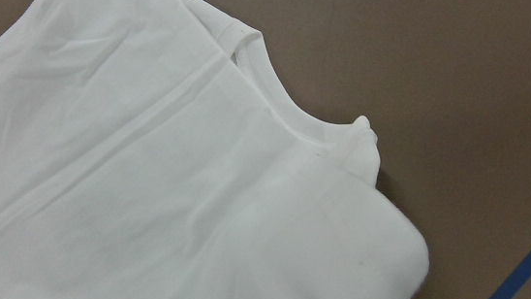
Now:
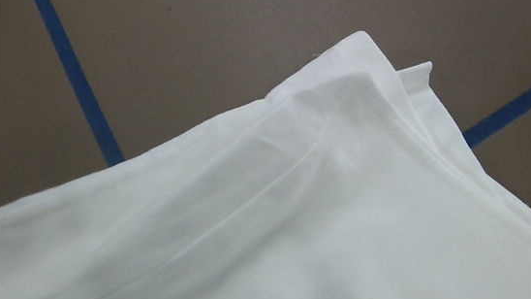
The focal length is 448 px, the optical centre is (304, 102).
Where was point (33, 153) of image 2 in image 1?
out of view
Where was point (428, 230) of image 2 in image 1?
[141, 17]
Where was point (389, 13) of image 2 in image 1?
out of view
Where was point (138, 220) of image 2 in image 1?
out of view
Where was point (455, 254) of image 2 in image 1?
[155, 25]
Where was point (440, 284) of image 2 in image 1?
[146, 41]
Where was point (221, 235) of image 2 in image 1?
[33, 48]
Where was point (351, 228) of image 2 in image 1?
[98, 26]
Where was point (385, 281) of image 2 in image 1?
[116, 46]
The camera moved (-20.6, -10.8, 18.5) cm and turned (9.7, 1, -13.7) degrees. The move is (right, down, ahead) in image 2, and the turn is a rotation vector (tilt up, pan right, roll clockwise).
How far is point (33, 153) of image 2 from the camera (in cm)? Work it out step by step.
Same point in image 1: out of view, so can't triangulate
Depth by eye ≈ 26.6 cm
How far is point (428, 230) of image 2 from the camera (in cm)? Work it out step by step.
Same point in image 1: (141, 17)
Lens distortion: small
Corrected for the turn = (141, 17) rotated by (-9.7, -1, 13.7) degrees = (152, 57)
Disparity in x = 152 - 428 = -276 px
Pixels from centre = 152 - 304 = -152 px
Depth = (focal length × move right - pixels from centre × move ahead) / disparity = (448 × (-20.6) - (-152) × 18.5) / (-276) = (-9228.8 - (-2812)) / (-276) = -6416.8 / (-276) = 23.2 cm
